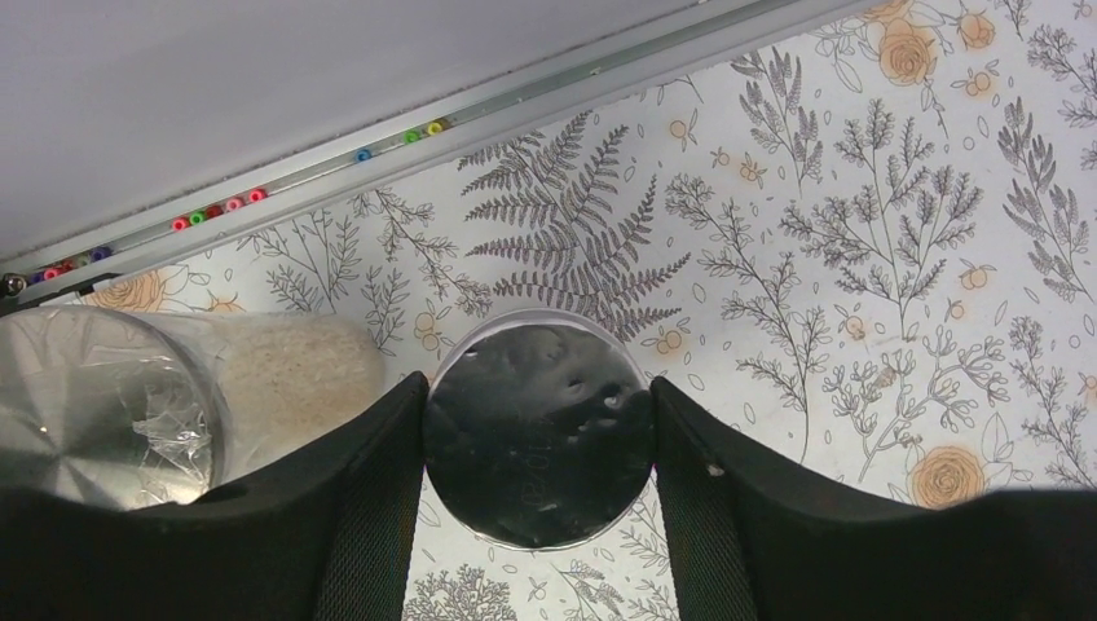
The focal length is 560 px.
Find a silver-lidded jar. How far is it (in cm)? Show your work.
Position in the image: (538, 453)
Opposite edges: (538, 309), (538, 549)
Apparent size = 549 - 309 = 240 px
Actual size ~ 5.7 cm
Distance = focal length * actual size / apparent size = 560 * 5.7 / 240 = 13.3 cm
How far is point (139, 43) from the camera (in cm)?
26.5
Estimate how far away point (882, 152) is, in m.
0.281
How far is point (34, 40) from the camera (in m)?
0.256
